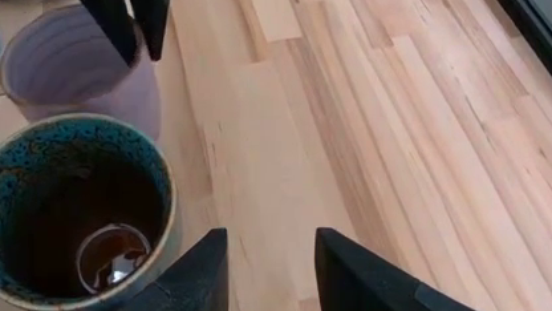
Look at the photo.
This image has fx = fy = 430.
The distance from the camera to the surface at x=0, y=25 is 0.438 m.
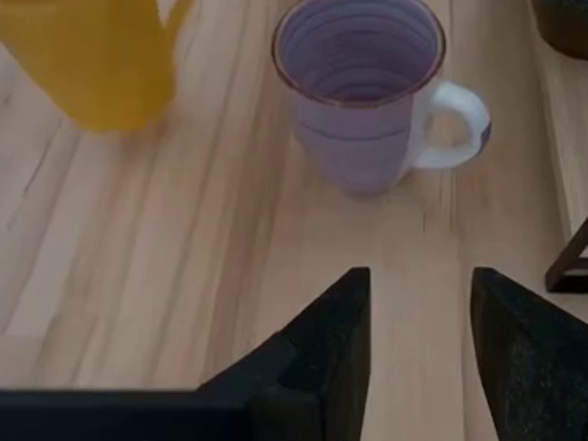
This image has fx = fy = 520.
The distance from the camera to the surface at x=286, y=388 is 0.061 m.
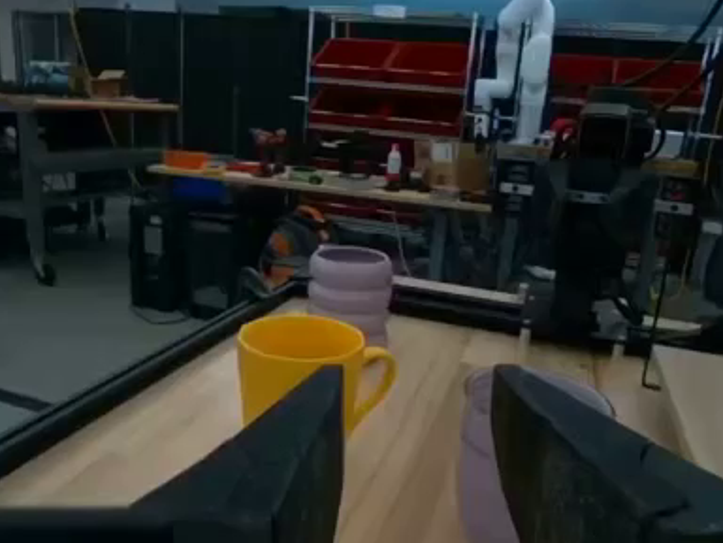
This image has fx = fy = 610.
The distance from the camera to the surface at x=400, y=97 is 3.688 m.
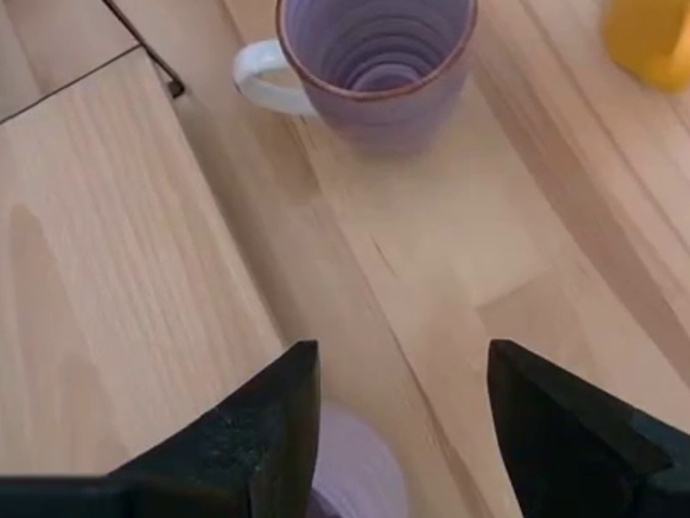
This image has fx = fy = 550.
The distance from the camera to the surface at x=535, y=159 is 0.312 m.
